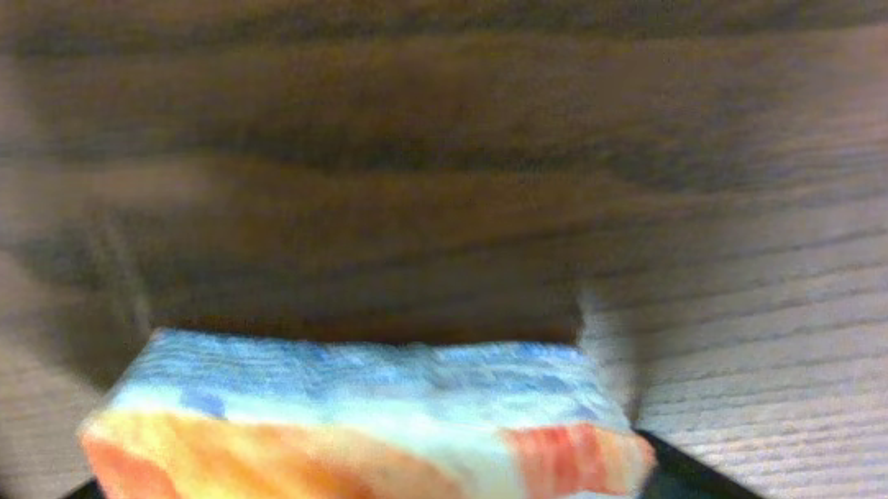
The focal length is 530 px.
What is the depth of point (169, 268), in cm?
8.5
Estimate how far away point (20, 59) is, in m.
0.071
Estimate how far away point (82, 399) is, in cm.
9.9
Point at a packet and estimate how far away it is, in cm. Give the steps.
Pixel: (311, 466)
Endpoints: (89, 460), (652, 460)
Size in the image = 652 − 89 = 563 px
Real size ≈ 7.0 cm
Distance = focal length × real size ÷ size in the image = 530 × 7.0 ÷ 563 = 6.6 cm
